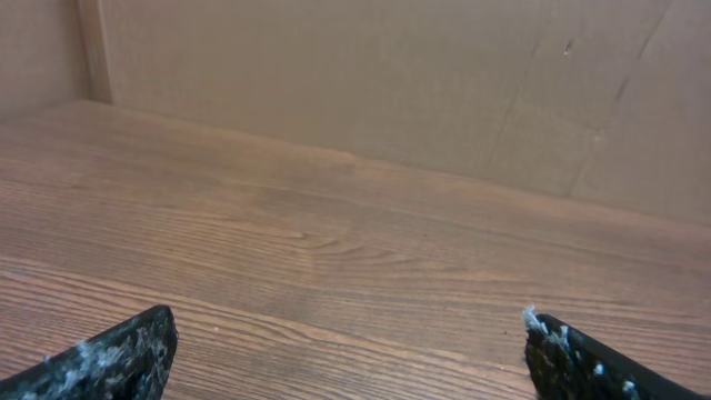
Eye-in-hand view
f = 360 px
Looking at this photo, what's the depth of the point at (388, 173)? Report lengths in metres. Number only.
0.574

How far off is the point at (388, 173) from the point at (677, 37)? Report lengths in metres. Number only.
0.438

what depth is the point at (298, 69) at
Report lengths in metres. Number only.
0.577

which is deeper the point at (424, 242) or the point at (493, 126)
point at (493, 126)

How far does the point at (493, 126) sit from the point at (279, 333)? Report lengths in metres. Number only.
0.465

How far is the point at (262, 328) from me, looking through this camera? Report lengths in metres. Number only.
0.293

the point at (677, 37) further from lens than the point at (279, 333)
Yes

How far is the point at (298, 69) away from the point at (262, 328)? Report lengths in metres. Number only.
0.424

